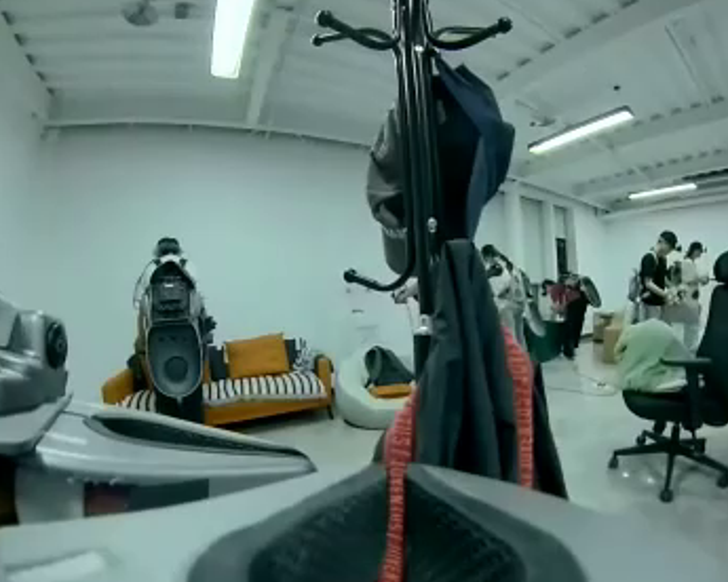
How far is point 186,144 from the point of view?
8.803 feet

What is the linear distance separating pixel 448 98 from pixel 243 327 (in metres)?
2.810

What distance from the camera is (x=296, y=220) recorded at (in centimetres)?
307.6

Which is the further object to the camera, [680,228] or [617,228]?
[617,228]

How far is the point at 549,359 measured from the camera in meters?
3.638

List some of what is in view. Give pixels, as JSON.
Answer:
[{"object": "cloth", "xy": [469, 372]}]

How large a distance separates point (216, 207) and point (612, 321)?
4.935 metres

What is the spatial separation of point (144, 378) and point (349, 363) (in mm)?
1707

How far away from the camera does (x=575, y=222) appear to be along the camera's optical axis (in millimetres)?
4478

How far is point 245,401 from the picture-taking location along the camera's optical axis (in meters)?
2.397

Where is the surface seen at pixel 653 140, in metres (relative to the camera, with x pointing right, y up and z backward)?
(3.358, 1.860, -2.707)

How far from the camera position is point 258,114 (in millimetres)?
2666

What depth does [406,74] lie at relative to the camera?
1.255 ft

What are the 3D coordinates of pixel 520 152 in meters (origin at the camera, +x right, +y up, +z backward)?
(2.034, 1.867, -3.755)

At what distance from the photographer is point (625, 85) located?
2074 millimetres

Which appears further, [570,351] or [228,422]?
[570,351]

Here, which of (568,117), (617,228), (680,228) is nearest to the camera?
(568,117)

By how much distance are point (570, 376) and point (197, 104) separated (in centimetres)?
469.3
